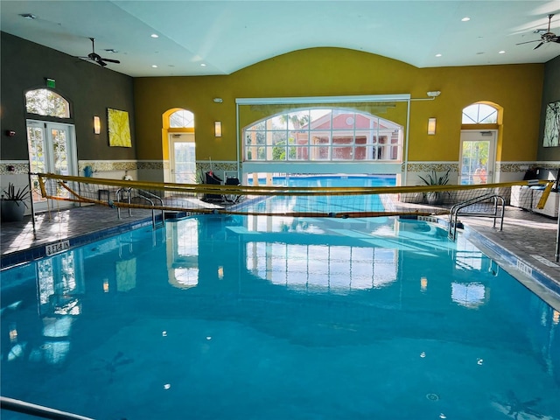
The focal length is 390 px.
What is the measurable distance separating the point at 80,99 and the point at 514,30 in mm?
10769

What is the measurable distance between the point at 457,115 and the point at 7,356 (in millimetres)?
12147

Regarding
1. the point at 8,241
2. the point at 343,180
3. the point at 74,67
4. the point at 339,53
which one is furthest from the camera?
the point at 343,180

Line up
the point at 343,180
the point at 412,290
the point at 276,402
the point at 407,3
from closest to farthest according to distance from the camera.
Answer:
the point at 276,402 < the point at 412,290 < the point at 407,3 < the point at 343,180

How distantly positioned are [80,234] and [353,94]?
8.94m

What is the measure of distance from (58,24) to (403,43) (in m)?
8.05

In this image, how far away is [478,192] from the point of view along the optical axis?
39.5 ft

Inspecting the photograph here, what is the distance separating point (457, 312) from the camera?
14.1 feet

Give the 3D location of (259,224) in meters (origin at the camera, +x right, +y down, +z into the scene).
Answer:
(-0.52, 0.36, 9.69)

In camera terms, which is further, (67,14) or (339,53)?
(339,53)

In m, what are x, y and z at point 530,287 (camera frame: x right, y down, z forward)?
(3.02, 0.93, 4.66)

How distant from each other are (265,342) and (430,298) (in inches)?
89.0

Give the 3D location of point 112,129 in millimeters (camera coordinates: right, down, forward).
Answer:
(-5165, -2495, 11898)

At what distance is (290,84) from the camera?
12.5m

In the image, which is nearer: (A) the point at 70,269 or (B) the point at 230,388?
(B) the point at 230,388

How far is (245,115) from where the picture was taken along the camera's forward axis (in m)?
12.9

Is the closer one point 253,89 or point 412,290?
point 412,290

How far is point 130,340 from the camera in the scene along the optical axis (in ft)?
11.9

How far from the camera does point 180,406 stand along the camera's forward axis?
2.70m

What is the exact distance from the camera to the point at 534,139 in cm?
1144

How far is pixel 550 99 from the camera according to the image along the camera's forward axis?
10.6 metres

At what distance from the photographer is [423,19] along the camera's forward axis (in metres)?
8.32

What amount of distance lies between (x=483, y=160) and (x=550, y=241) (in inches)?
260
